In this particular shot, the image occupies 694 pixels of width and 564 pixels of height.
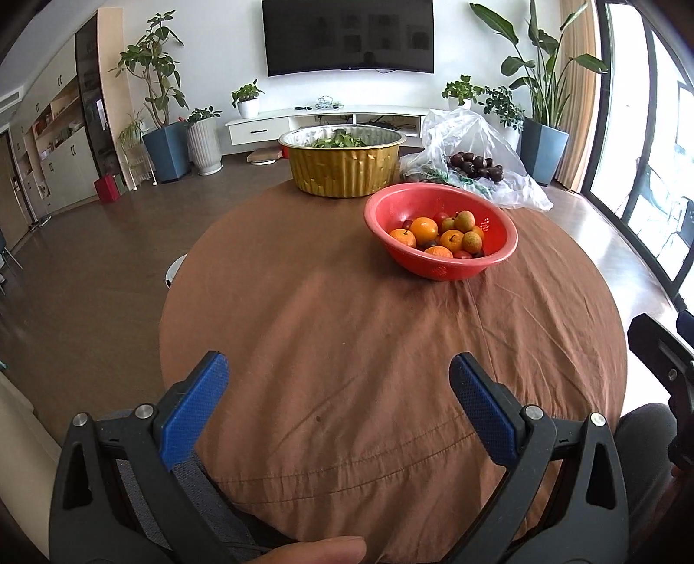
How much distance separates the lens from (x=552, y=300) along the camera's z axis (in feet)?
0.870

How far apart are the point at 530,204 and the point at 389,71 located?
202.8 cm

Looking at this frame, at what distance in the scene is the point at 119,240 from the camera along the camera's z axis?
141.9cm

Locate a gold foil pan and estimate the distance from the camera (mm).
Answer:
(343,169), 414 mm

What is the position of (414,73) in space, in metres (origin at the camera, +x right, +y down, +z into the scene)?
(0.606, -1.649, 1.633)

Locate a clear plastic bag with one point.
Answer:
(490, 143)

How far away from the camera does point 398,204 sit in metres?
0.369

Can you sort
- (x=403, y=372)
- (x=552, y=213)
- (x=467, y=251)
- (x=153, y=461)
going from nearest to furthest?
(x=153, y=461)
(x=403, y=372)
(x=467, y=251)
(x=552, y=213)

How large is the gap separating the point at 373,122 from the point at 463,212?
2.011 m

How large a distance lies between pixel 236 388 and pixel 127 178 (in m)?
3.048

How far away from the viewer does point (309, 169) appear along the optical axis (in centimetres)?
43.5

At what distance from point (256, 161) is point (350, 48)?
4.040 feet

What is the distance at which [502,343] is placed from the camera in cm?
23.1

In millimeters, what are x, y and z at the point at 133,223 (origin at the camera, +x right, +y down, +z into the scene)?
(-1563, -416, 1570)

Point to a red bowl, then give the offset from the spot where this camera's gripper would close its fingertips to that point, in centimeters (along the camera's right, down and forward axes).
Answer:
(499, 226), offset (21.1, -10.3, 17.2)

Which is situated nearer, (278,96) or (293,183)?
(293,183)

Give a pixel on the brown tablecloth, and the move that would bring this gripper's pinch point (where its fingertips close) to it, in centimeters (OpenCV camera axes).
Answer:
[325,304], offset (-1.3, -0.7, 15.2)

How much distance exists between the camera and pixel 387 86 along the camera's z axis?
174.8 cm

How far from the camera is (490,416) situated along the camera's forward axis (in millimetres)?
71

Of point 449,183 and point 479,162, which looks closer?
point 449,183

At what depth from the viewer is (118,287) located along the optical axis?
3.518 feet
